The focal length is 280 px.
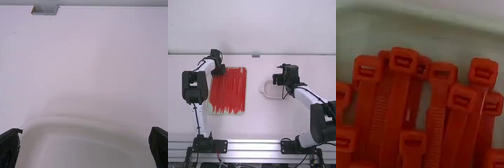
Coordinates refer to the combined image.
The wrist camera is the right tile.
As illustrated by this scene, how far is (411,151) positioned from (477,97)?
3.0 centimetres

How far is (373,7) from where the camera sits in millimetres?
101

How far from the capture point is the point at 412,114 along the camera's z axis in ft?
0.335

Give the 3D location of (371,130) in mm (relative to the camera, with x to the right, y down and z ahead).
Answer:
(-17, 17, 101)

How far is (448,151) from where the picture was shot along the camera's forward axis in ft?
0.322

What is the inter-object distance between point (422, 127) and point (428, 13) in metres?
0.040

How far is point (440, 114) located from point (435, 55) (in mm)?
21

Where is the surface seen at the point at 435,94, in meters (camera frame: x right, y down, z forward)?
(0.006, 0.004, 0.099)

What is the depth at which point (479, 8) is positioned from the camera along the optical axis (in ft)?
0.343

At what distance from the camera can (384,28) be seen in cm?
10.2

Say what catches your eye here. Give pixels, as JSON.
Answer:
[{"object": "red cable ties", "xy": [435, 136]}]

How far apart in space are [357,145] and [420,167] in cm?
2.4

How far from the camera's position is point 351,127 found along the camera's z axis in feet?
0.333

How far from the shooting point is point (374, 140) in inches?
3.97

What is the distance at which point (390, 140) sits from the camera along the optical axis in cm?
10.0
